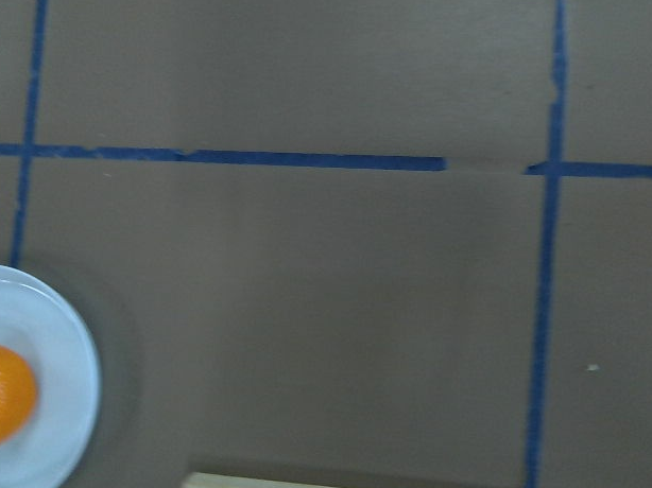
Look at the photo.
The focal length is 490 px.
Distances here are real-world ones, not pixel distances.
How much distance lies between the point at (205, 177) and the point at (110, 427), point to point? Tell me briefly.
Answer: It comes to 20.1 centimeters.
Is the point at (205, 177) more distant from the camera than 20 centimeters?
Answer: yes
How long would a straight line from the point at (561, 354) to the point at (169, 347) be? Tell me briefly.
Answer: Close to 27.8 centimeters.
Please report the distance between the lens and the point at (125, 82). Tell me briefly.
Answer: Roughly 38.2 centimeters from the viewpoint.
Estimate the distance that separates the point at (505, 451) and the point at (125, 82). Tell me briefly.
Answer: Around 38.9 centimeters, point to point.
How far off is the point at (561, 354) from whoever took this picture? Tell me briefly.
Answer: Depth: 33.3 centimeters.
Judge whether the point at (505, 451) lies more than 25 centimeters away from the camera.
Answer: yes
